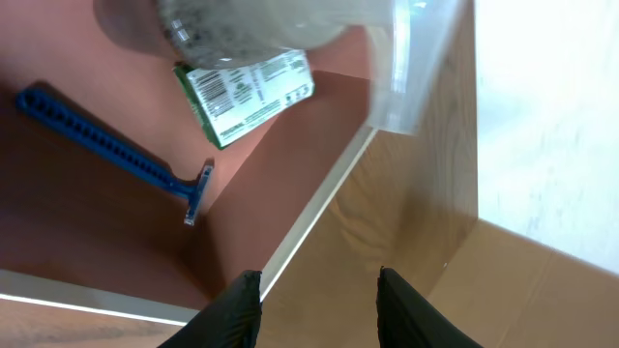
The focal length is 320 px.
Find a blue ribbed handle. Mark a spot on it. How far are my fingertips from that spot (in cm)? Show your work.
Where the fingertips would meet: pixel (308, 285), depth ≈ 9.5 cm
Blue ribbed handle: pixel (40, 105), depth ≈ 15.6 cm
Ahead = object depth - fingertip depth = 15.6 - 9.5 = 6.1 cm
Right of the fingertips ≈ -13.5 cm
Down from the fingertips ≈ -6.8 cm
Straight-line distance = √(ahead² + right² + down²) = √(6.1² + (-13.5)² + (-6.8)²) = 16.3 cm
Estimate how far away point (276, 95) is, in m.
0.215
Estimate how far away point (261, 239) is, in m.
0.204
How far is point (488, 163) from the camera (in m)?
0.645
